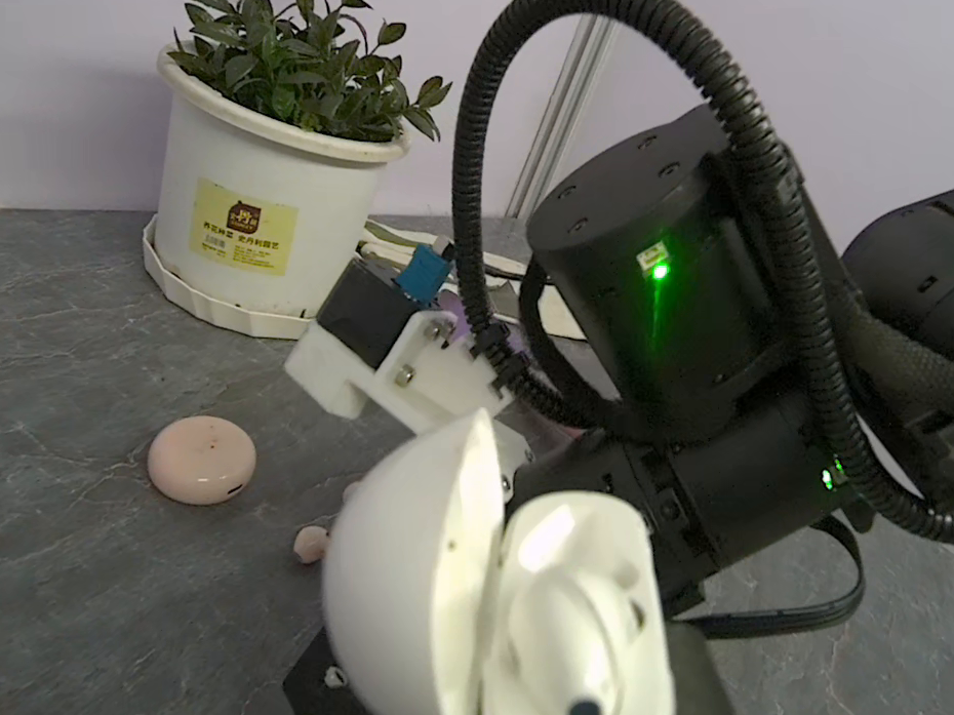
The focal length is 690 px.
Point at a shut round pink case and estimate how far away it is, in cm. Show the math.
Location: (199, 460)
Edge pixels: (201, 415), (201, 505)
Apparent span = 505 − 415 = 90 px
Actual span ≈ 4.4 cm
Depth = focal length × actual span ÷ apparent span = 690 × 4.4 ÷ 90 = 33.7 cm
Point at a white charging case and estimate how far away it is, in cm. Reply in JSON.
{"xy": [566, 700], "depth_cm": 6.8}
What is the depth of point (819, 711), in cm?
40.6
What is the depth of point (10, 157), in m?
0.496
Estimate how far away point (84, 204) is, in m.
0.547
